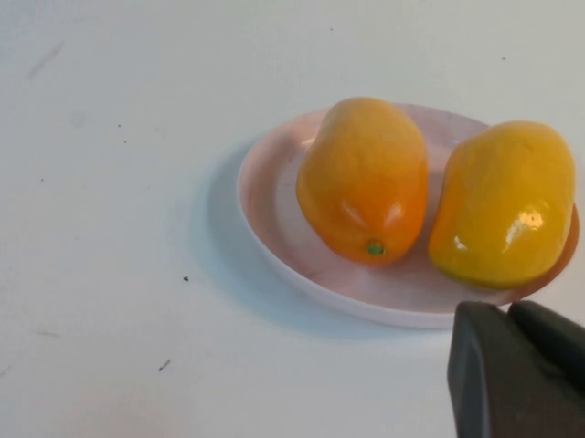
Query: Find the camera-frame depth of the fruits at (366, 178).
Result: 10.1 inches
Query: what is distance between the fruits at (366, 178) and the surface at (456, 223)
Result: 1.9 inches
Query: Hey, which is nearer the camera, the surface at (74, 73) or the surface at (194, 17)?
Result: the surface at (74, 73)
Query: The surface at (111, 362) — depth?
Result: 9.7 inches
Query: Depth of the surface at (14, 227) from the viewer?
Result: 12.1 inches
